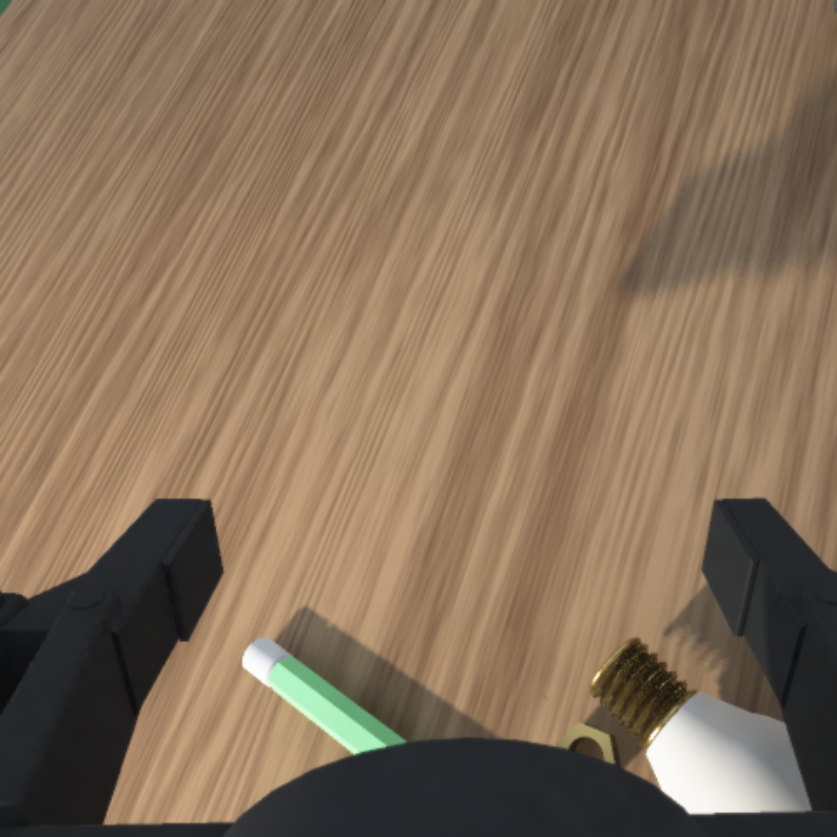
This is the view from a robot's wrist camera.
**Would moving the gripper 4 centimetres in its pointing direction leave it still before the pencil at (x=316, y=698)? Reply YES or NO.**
NO

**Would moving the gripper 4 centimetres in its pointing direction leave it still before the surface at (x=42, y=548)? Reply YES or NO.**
YES

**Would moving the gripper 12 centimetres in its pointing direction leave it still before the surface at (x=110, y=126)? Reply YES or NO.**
YES

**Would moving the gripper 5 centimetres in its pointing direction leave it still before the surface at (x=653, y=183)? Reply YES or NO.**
YES

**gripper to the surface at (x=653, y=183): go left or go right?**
right

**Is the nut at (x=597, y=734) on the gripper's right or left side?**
right

